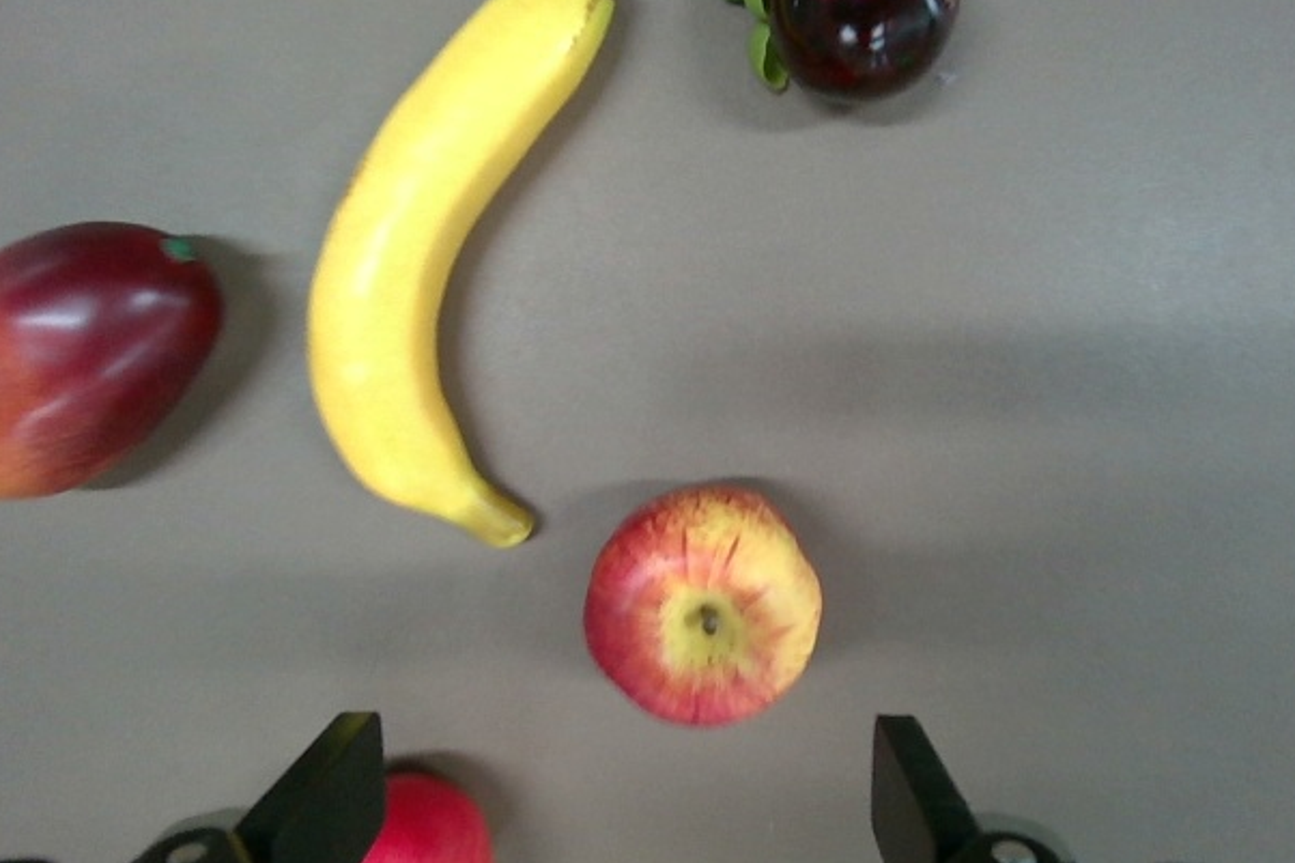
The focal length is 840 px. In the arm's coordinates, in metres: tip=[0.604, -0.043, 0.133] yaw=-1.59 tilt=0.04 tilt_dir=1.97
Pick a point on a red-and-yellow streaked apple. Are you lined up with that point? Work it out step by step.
Red-and-yellow streaked apple: at (702, 605)
Going straight down, the gripper lands at: (655, 629)
Offset right in the image ~ 0.014 m
Offset up in the image ~ 0.006 m
Image right, in the arm's axes = (cos(yaw), sin(yaw)) = (cos(-1.59), sin(-1.59)) = (-0.019, -1.000)
Image up, in the arm's axes = (-sin(yaw), cos(yaw)) = (1.000, -0.019)
Move = offset right * image right + offset up * image up = 0.014 * (-0.019, -1.000) + 0.006 * (1.000, -0.019) = (0.006, -0.014) m
Goal = tip + move = (0.604, -0.043) + (0.006, -0.014) = (0.610, -0.057) m
Distance to move = sqrt(0.006**2 + (-0.014)**2) = 0.015 m
Lined up (within 0.02 m)? 0.015 < 0.02, so yes
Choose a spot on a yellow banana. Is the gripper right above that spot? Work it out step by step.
Yellow banana: at (422, 248)
Going straight down, the gripper lands at: (655, 629)
Offset right in the image ~ -0.072 m
Offset up in the image ~ 0.115 m
Image right, in the arm's axes = (cos(yaw), sin(yaw)) = (cos(-1.59), sin(-1.59)) = (-0.019, -1.000)
Image up, in the arm's axes = (-sin(yaw), cos(yaw)) = (1.000, -0.019)
Move = offset right * image right + offset up * image up = -0.072 * (-0.019, -1.000) + 0.115 * (1.000, -0.019) = (0.116, 0.070) m
Goal = tip + move = (0.604, -0.043) + (0.116, 0.070) = (0.720, 0.027) m
Distance to move = sqrt(0.116**2 + 0.070**2) = 0.135 m
Lined up (within 0.02 m)? 0.135 >= 0.02, so no
